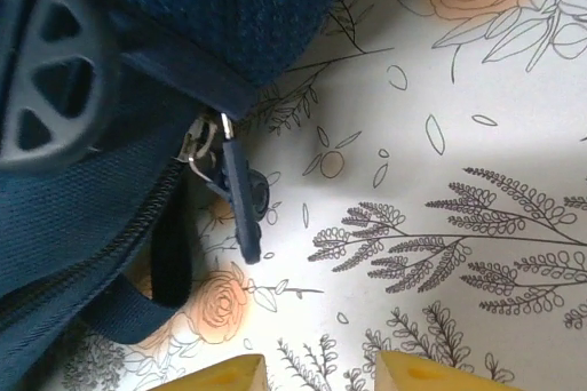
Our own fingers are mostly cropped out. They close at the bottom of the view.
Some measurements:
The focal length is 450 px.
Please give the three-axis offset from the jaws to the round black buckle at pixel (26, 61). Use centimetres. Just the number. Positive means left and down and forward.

[+4.5, -6.3, +0.0]

